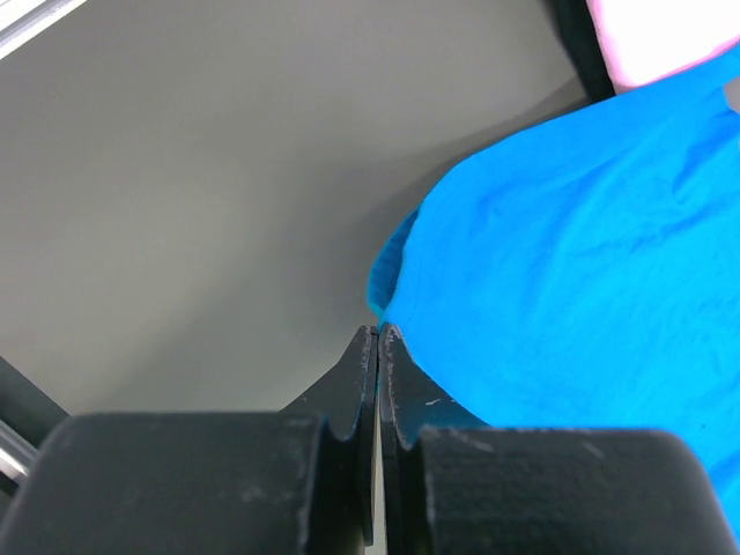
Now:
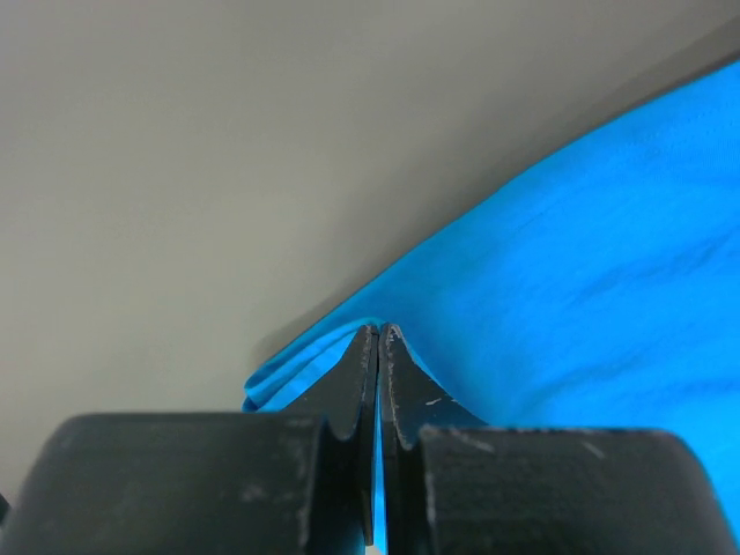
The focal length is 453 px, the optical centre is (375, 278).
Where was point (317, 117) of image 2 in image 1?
[311, 114]
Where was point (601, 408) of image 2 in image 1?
[492, 276]
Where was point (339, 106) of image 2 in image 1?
[325, 108]
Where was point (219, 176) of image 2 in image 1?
[249, 155]
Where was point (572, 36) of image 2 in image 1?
[449, 66]
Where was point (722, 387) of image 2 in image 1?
[547, 254]
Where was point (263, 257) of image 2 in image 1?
[283, 207]
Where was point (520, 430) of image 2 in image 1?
on the gripper
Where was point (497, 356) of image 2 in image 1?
[433, 252]
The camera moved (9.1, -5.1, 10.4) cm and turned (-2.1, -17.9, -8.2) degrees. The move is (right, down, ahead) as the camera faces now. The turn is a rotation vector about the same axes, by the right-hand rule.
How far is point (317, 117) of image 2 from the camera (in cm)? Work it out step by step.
Match in image 1: (311, 114)
Lens distortion: small
Corrected for the turn = (311, 114) rotated by (2.1, 17.9, 8.2) degrees = (480, 95)
Shift in x = 480 - 317 = 163 px
Pixels from centre = 480 - 375 = 105 px
Depth = (focal length * move right - pixels from centre * move ahead) / shift = (453 * 9.1 - 105 * 10.4) / 163 = (4122.3 - 1092) / 163 = 3030.3 / 163 = 18.6 cm
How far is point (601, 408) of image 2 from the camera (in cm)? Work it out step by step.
Match in image 1: (492, 276)
Lens distortion: small
Corrected for the turn = (492, 276) rotated by (2.1, 17.9, 8.2) degrees = (662, 288)
Shift in y = 288 - 408 = -120 px
Pixels from centre = 288 - 278 = 10 px
Depth = (focal length * move down - pixels from centre * move ahead) / shift = (453 * (-5.1) - 10 * 10.4) / (-120) = (-2310.3 - 104) / (-120) = -2414.3 / (-120) = 20.1 cm
